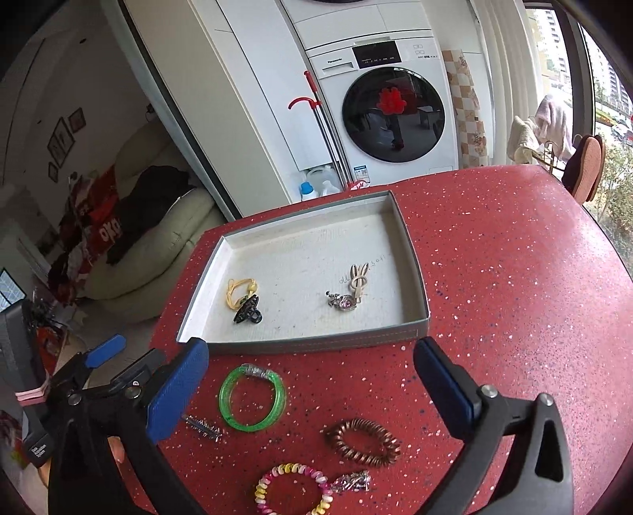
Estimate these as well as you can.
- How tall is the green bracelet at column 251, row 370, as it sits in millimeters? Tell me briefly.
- It's 16 mm tall.
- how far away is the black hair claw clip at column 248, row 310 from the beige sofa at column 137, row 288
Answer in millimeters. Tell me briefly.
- Just about 1050 mm.
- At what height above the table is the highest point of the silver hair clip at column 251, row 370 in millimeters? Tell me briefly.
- It reaches 16 mm.
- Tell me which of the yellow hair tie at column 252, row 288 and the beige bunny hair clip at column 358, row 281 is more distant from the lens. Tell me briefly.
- The yellow hair tie.
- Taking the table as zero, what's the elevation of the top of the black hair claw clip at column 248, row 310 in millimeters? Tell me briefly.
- It reaches 20 mm.
